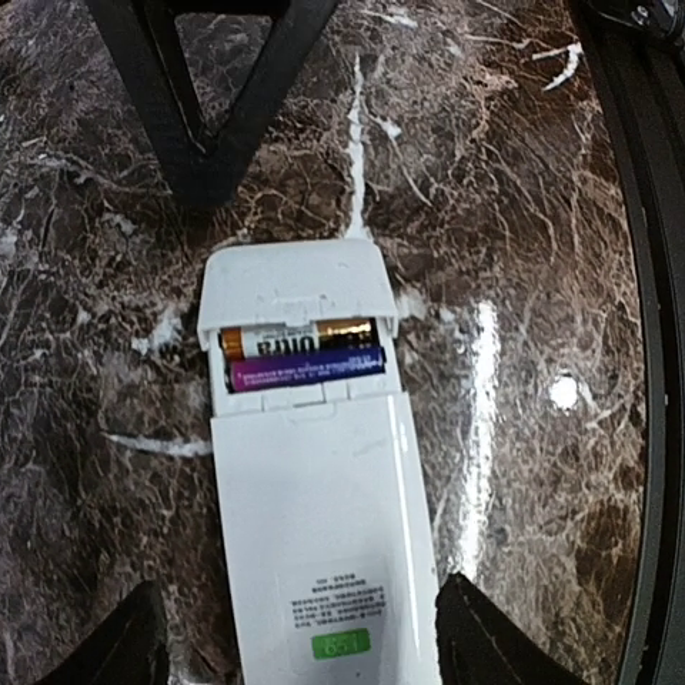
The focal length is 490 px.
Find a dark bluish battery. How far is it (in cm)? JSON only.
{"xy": [334, 364], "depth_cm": 13.4}
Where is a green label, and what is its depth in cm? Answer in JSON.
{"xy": [350, 642], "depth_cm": 11.0}
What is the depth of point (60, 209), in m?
0.17
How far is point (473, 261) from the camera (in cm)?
15.8
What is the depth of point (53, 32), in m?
0.21
